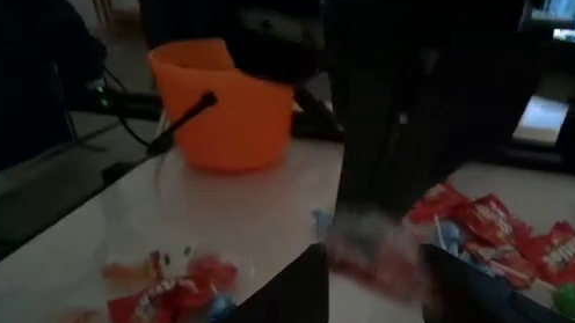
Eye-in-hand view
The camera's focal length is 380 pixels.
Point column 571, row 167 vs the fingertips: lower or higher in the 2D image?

In the 2D image, point column 571, row 167 appears higher than the fingertips.

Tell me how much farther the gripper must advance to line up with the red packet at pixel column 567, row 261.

I'd say 0.213 m.

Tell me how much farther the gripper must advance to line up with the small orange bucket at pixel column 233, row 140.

I'd say 0.348 m.

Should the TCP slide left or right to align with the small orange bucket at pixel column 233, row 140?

I'd say left.

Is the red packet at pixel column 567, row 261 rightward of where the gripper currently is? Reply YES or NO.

YES

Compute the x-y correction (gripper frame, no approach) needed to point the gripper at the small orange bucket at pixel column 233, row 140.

You'd move 0.139 m left and 0.041 m down.

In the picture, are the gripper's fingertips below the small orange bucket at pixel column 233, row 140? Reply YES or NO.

YES.

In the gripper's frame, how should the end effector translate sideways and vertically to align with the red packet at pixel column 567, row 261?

Move 0.202 m right and 0.126 m down.

